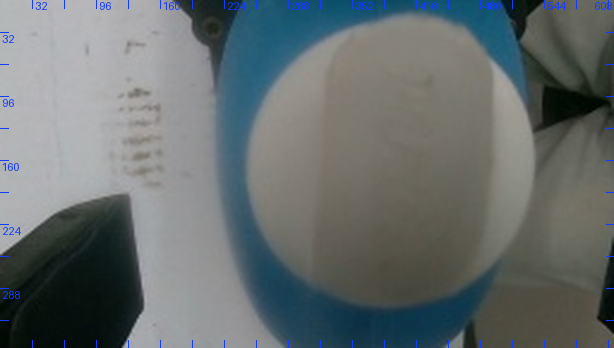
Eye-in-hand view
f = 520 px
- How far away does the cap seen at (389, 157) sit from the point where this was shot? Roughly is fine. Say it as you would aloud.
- six centimetres
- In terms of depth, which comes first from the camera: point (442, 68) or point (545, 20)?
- point (442, 68)
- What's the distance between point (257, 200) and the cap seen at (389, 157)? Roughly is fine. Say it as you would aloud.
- two centimetres
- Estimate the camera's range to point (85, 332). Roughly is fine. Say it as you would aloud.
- eight centimetres
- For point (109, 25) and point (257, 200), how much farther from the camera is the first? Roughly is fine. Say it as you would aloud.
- thirty-one centimetres
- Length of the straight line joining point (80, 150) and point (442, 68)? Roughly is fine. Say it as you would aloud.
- thirty-seven centimetres
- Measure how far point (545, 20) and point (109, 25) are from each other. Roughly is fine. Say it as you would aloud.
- thirty-eight centimetres
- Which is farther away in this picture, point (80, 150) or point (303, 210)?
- point (80, 150)
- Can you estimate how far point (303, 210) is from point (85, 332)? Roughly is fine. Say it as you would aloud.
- four centimetres
